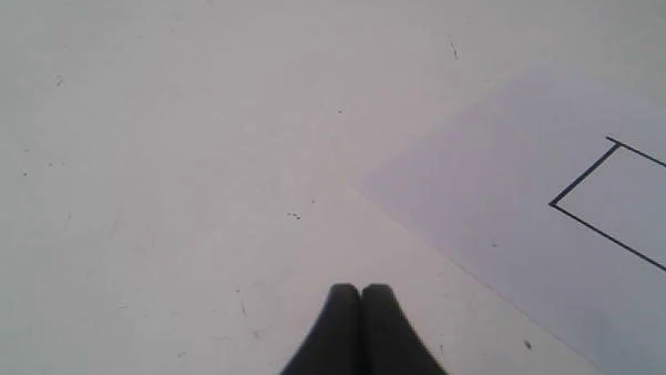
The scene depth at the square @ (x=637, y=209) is 319 millimeters.
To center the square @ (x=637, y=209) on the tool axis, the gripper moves 164 millimeters to the right and 57 millimeters down.
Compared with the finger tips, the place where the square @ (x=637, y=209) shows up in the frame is higher.
